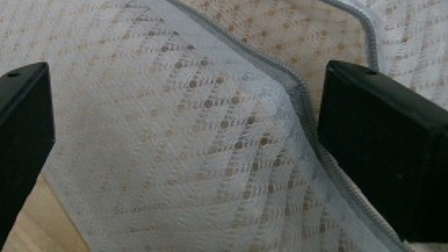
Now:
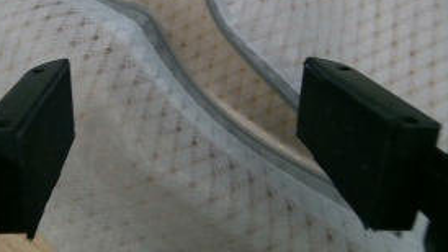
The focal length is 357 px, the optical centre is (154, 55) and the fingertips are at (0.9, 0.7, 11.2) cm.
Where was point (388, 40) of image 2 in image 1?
out of view
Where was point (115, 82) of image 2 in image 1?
[240, 138]
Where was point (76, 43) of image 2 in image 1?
[196, 84]
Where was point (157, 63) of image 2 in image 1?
[301, 136]
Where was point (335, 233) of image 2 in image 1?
out of view
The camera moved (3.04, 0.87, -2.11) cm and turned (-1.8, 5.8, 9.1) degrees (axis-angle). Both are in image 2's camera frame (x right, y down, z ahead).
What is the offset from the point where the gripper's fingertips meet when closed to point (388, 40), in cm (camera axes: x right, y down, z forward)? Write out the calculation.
Match in image 1: out of view, so can't triangulate
Depth ≈ 13.3 cm
Right of the camera = (x - centre x) × depth / focal length = (388 - 154) × 13.3 / 357 = 8.7 cm
Down from the camera = (y - centre y) × depth / focal length = (40 - 55) × 13.3 / 357 = -0.6 cm
Offset = (right, down, depth) - fingertips = (8.7, -0.6, 13.3) - (0.9, 0.7, 11.2) = (7.8, -1.3, 2.1) cm
Between the fingers? no
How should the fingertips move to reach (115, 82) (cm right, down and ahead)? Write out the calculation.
Match in image 1: (240, 138)
Lens distortion: small
Without the rotation = (240, 138) rotated by (1.8, -5.8, -9.1) degrees = (213, 113)
Disparity in x = 213 - 115 = 98 px
Pixels from centre = 213 - 154 = 59 px
Depth = (focal length × move right - pixels from centre × move ahead) / disparity = (357 × 3.04 - 59 × (-2.11)) / 98 = (1085.28 - (-124.49)) / 98 = 1209.77 / 98 = 12.3 cm
Right of the camera = (x - centre x) × depth / focal length = (115 - 154) × 12.3 / 357 = -1.3 cm
Down from the camera = (y - centre y) × depth / focal length = (82 - 55) × 12.3 / 357 = 0.9 cm
Offset = (right, down, depth) - fingertips = (-1.3, 0.9, 12.3) - (0.9, 0.7, 11.2) = (-2.2, 0.2, 1.1) cm
Between the fingers? maybe
